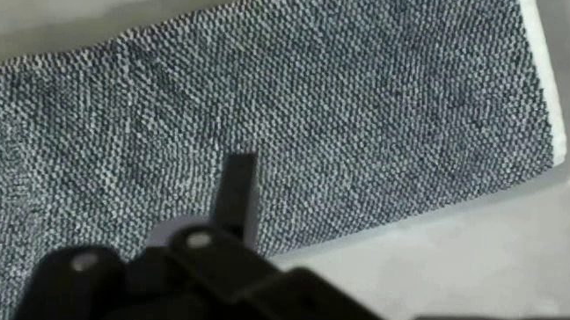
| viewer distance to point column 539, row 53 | 31.9 centimeters |
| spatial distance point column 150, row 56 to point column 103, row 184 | 7.1 centimeters |
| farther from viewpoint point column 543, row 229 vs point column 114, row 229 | point column 543, row 229 |
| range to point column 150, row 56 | 31.2 centimeters |
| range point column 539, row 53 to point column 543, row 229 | 13.3 centimeters |
